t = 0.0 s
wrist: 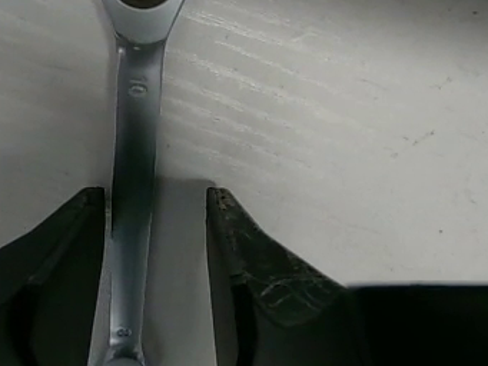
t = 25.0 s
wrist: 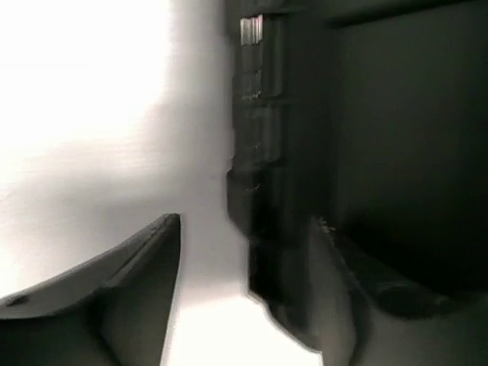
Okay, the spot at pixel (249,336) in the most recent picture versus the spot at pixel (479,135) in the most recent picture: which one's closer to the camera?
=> The spot at pixel (479,135) in the most recent picture is in front.
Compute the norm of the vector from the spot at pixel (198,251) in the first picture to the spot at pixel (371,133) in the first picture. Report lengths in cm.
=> Best guess: 6cm.
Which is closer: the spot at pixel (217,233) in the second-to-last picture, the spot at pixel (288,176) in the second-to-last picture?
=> The spot at pixel (217,233) in the second-to-last picture, I think.
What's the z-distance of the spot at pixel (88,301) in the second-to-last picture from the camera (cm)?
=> 14cm.
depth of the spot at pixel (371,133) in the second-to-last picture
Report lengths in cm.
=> Approximately 16cm.
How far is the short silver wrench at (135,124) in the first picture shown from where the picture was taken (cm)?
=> The depth is 14cm.
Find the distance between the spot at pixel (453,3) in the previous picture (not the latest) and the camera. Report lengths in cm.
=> About 15cm.
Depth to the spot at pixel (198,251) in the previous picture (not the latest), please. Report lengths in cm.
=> It's roughly 16cm from the lens.
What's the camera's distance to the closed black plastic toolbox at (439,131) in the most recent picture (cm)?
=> Around 10cm.
